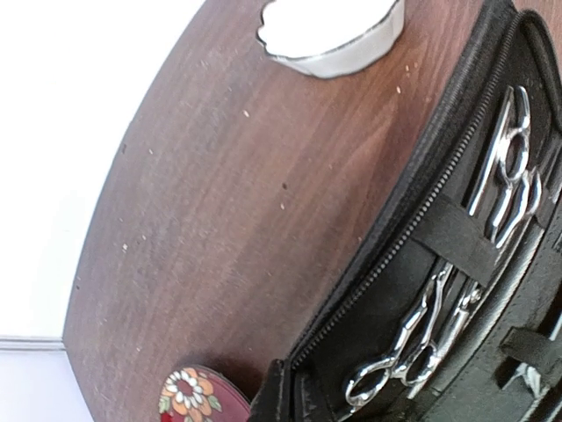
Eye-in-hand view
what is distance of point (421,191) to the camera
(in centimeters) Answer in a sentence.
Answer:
The depth of point (421,191) is 7.7 cm.
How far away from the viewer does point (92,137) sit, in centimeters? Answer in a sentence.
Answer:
Measured from the camera, point (92,137) is 43.7 cm away.
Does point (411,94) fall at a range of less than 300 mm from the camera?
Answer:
yes
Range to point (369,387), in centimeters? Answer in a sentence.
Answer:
The distance from the camera to point (369,387) is 9.6 cm.
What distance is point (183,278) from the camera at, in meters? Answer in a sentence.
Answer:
Point (183,278) lies at roughly 0.290 m from the camera.
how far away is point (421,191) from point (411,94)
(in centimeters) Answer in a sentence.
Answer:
Going straight from point (411,94) to point (421,191) covers 15.6 cm.
